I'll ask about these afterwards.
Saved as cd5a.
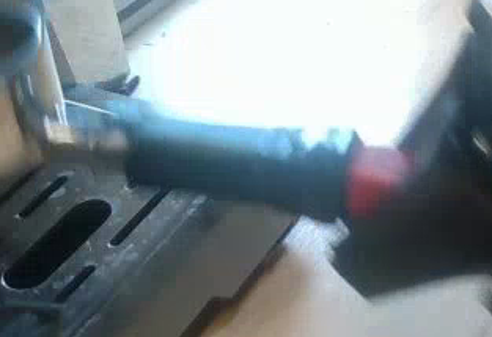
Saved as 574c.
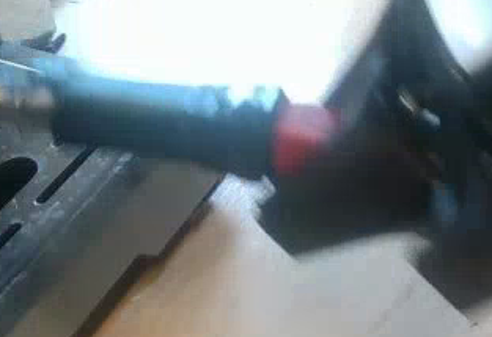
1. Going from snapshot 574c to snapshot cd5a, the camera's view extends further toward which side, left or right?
Left
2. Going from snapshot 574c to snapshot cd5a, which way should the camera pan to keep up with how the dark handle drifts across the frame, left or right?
Right
